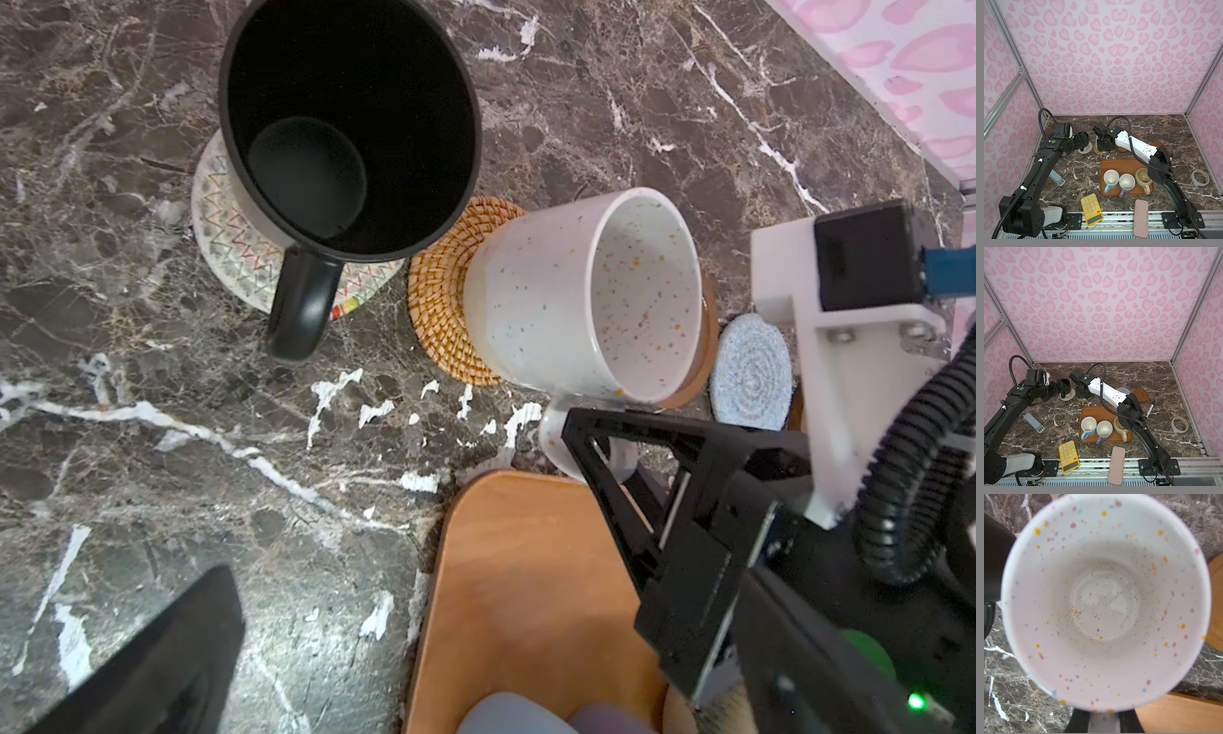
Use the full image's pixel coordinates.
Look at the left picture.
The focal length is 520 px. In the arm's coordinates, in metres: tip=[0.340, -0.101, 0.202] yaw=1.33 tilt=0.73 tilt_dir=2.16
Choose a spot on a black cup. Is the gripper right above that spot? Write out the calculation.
Black cup: at (347, 109)
Spot straight below the gripper: (285, 424)
Error right in the picture ≈ 0.018 m
Error up in the picture ≈ 0.139 m
Picture right, in the arm's axes = (cos(yaw), sin(yaw)) = (cos(1.33), sin(1.33)) = (0.238, 0.971)
Picture up, in the arm's axes = (-sin(yaw), cos(yaw)) = (-0.971, 0.238)
Move = error right × picture right + error up × picture up = 0.018 × (0.238, 0.971) + 0.139 × (-0.971, 0.238) = (-0.131, 0.051) m
Goal = tip + move = (0.340, -0.101) + (-0.131, 0.051) = (0.209, -0.050) m
Length of the move = √((-0.131)² + 0.051²) = 0.141 m
Lined up (within 0.02 m)? 0.141 ≥ 0.02, so no
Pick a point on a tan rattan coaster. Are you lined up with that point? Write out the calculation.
Tan rattan coaster: at (439, 301)
Spot straight below the gripper: (285, 424)
Error right in the picture ≈ 0.080 m
Error up in the picture ≈ 0.058 m
Picture right, in the arm's axes = (cos(yaw), sin(yaw)) = (cos(1.33), sin(1.33)) = (0.238, 0.971)
Picture up, in the arm's axes = (-sin(yaw), cos(yaw)) = (-0.971, 0.238)
Move = error right × picture right + error up × picture up = 0.080 × (0.238, 0.971) + 0.058 × (-0.971, 0.238) = (-0.037, 0.091) m
Goal = tip + move = (0.340, -0.101) + (-0.037, 0.091) = (0.303, -0.010) m
Length of the move = √((-0.037)² + 0.091²) = 0.098 m
Lined up (within 0.02 m)? 0.098 ≥ 0.02, so no
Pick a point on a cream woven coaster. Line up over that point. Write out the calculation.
Cream woven coaster: at (227, 239)
Spot straight below the gripper: (285, 424)
Error right in the picture ≈ -0.029 m
Error up in the picture ≈ 0.084 m
Picture right, in the arm's axes = (cos(yaw), sin(yaw)) = (cos(1.33), sin(1.33)) = (0.238, 0.971)
Picture up, in the arm's axes = (-sin(yaw), cos(yaw)) = (-0.971, 0.238)
Move = error right × picture right + error up × picture up = -0.029 × (0.238, 0.971) + 0.084 × (-0.971, 0.238) = (-0.088, -0.008) m
Goal = tip + move = (0.340, -0.101) + (-0.088, -0.008) = (0.252, -0.109) m
Length of the move = √((-0.088)² + (-0.008)²) = 0.088 m
Lined up to begin with (within 0.02 m)? 0.088 ≥ 0.02, so no
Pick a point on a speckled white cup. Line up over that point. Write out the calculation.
Speckled white cup: at (586, 295)
Spot straight below the gripper: (285, 424)
Error right in the picture ≈ 0.092 m
Error up in the picture ≈ 0.057 m
Picture right, in the arm's axes = (cos(yaw), sin(yaw)) = (cos(1.33), sin(1.33)) = (0.238, 0.971)
Picture up, in the arm's axes = (-sin(yaw), cos(yaw)) = (-0.971, 0.238)
Move = error right × picture right + error up × picture up = 0.092 × (0.238, 0.971) + 0.057 × (-0.971, 0.238) = (-0.033, 0.103) m
Goal = tip + move = (0.340, -0.101) + (-0.033, 0.103) = (0.307, 0.002) m
Length of the move = √((-0.033)² + 0.103²) = 0.108 m
Lined up to begin with (within 0.02 m)? 0.108 ≥ 0.02, so no
